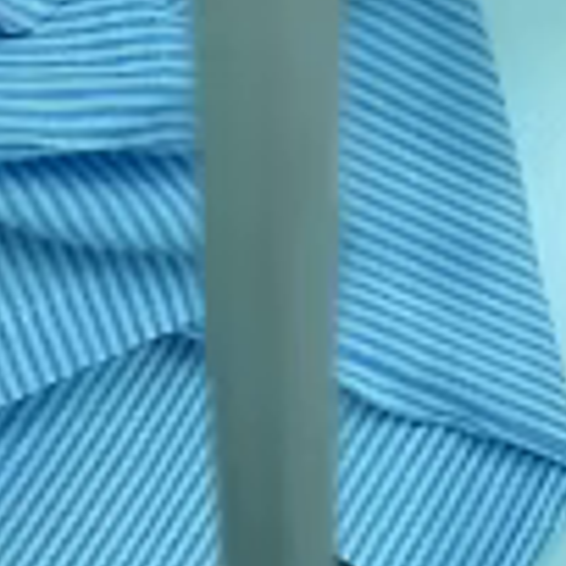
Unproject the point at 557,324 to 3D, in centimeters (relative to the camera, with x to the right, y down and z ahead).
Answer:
(7.8, 1.2, 38.3)

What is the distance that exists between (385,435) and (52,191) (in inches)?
4.44

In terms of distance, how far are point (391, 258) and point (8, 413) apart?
4.20 inches

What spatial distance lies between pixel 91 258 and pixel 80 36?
0.053 metres

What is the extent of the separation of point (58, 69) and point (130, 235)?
0.137 feet

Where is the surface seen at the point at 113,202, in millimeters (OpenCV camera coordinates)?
(-39, -19, 312)

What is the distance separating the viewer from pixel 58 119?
0.301 metres

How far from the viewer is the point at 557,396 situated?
0.363 metres

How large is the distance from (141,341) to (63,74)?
0.069 m

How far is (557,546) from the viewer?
1.230 feet

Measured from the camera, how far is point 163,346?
13.40 inches

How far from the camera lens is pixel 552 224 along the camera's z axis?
38.7cm

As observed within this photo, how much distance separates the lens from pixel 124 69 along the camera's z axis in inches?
11.86

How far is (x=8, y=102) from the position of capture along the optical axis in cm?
29.9

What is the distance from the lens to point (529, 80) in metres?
0.390

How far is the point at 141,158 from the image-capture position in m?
0.313

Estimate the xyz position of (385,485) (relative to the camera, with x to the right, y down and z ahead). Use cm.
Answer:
(2.8, 5.4, 35.6)

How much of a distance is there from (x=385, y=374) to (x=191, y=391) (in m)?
0.052
